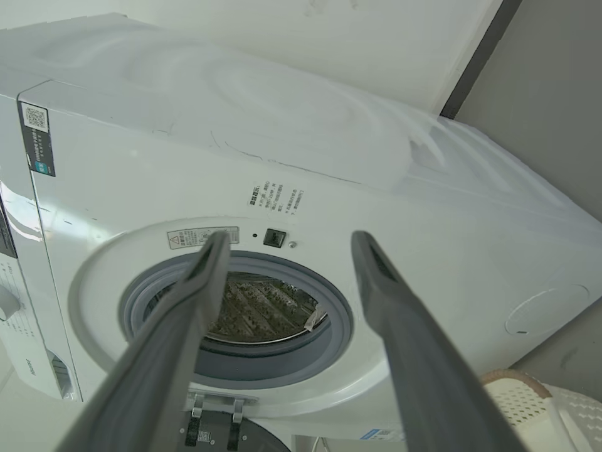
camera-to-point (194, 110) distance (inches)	12.0
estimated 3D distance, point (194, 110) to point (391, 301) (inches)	11.6
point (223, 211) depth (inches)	11.8
